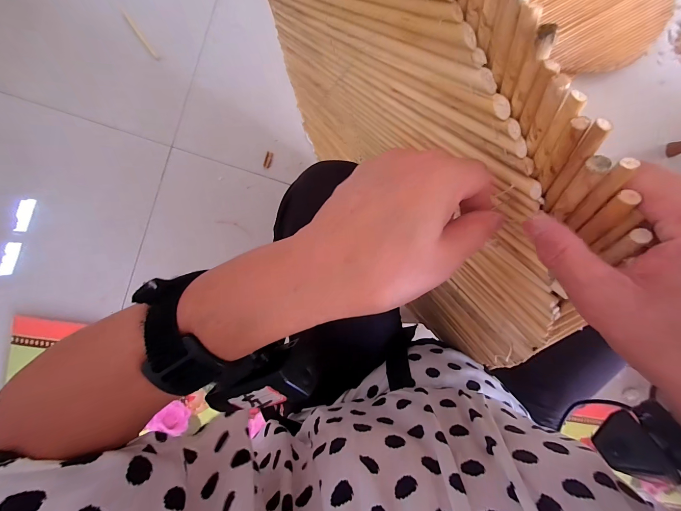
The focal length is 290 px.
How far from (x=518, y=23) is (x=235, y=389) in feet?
0.789

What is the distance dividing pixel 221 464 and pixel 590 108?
4.218 ft

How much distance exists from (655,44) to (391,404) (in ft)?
4.049

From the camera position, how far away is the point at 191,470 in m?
0.235

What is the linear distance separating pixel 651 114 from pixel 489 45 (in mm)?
1137

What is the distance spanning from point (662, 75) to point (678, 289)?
1187 millimetres

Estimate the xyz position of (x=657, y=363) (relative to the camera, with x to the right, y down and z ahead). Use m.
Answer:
(0.138, 0.047, 0.125)

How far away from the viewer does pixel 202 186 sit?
0.710m

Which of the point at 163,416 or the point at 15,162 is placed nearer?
the point at 163,416

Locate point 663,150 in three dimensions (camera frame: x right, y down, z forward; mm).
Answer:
(954, -311, 855)

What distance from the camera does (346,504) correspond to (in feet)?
0.611

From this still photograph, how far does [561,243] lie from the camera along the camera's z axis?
0.150m

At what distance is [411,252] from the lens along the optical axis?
0.410 ft

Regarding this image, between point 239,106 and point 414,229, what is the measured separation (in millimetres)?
718

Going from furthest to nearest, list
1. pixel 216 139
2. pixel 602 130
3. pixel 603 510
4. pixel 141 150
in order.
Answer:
pixel 141 150
pixel 216 139
pixel 603 510
pixel 602 130

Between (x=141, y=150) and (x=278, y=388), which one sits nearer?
(x=278, y=388)

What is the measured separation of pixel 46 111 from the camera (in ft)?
2.964

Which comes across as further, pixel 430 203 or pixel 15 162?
pixel 15 162

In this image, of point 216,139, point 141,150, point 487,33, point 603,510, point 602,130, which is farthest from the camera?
point 141,150

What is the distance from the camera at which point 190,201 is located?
2.317 feet

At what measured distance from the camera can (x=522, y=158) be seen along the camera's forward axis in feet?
0.515

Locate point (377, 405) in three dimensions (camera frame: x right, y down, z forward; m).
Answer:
(0.042, 0.169, 0.327)

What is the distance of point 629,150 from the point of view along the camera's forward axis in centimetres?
89.0
